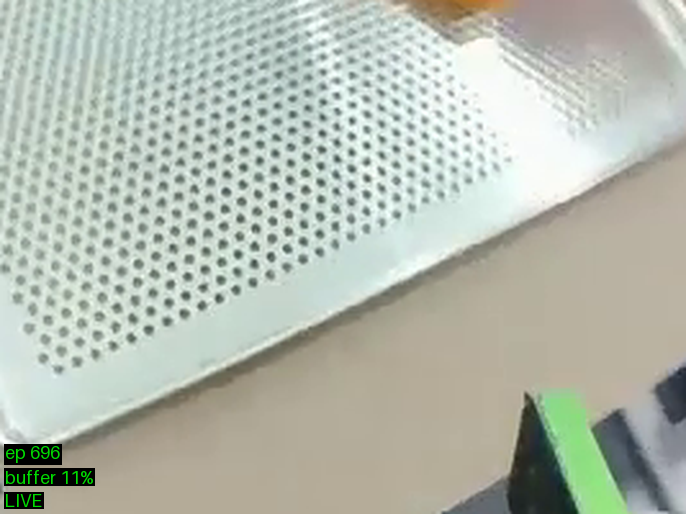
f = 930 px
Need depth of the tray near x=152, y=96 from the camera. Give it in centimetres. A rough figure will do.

around 41 cm

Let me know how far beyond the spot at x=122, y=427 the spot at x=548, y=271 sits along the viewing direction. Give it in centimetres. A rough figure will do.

around 6 cm

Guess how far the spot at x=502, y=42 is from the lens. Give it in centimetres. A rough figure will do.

around 46 cm

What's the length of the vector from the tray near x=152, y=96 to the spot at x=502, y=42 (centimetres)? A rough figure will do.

around 18 cm

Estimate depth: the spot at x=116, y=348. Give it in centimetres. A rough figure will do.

around 38 cm

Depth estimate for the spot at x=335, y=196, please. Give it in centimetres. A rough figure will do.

around 42 cm

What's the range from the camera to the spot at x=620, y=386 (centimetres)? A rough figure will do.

around 43 cm

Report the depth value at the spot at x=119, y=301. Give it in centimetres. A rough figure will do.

around 39 cm

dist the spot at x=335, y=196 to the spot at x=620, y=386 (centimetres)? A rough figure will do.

around 16 cm

